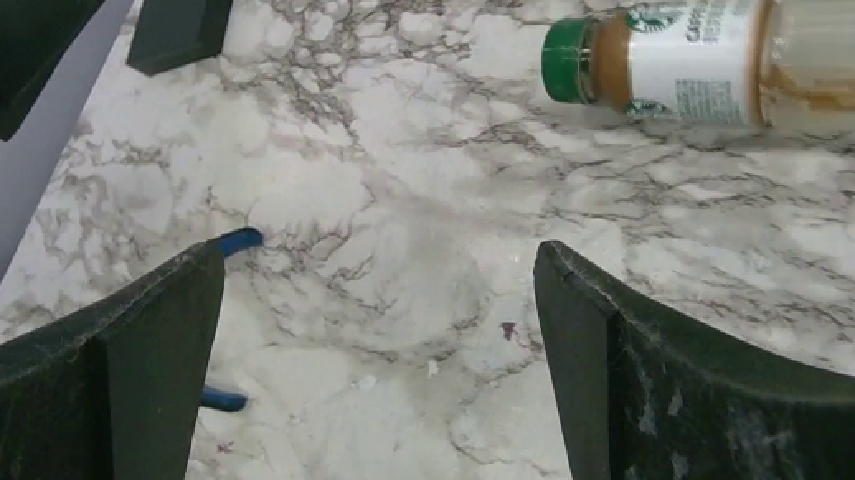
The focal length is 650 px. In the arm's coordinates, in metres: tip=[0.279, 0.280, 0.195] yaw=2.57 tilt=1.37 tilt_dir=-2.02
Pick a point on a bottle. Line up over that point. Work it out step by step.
Bottle: at (804, 61)
Going straight down, the gripper lands at: (615, 371)
Gap right in the image ~ 0.102 m
Gap up in the image ~ 0.094 m
Image right, in the arm's axes = (cos(yaw), sin(yaw)) = (cos(2.57), sin(2.57)) = (-0.841, 0.541)
Image up, in the arm's axes = (-sin(yaw), cos(yaw)) = (-0.541, -0.841)
Move = gap right * image right + gap up * image up = 0.102 * (-0.841, 0.541) + 0.094 * (-0.541, -0.841) = (-0.137, -0.024) m
New position = tip + move = (0.279, 0.280) + (-0.137, -0.024) = (0.142, 0.256) m
Distance to move = sqrt((-0.137)**2 + (-0.024)**2) = 0.139 m
Lined up to begin with (within 0.02 m)? 0.139 >= 0.02, so no
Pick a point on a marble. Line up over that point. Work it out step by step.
Marble: at (372, 121)
Going straight down, the gripper lands at: (615, 371)
Gap right in the image ~ -0.127 m
Gap up in the image ~ 0.170 m
Image right, in the arm's axes = (cos(yaw), sin(yaw)) = (cos(2.57), sin(2.57)) = (-0.841, 0.541)
Image up, in the arm's axes = (-sin(yaw), cos(yaw)) = (-0.541, -0.841)
Move = gap right * image right + gap up * image up = -0.127 * (-0.841, 0.541) + 0.170 * (-0.541, -0.841) = (0.015, -0.212) m
New position = tip + move = (0.279, 0.280) + (0.015, -0.212) = (0.294, 0.068) m
Distance to move = sqrt(0.015**2 + (-0.212)**2) = 0.213 m
Lined up to begin with (within 0.02 m)? 0.213 >= 0.02, so no
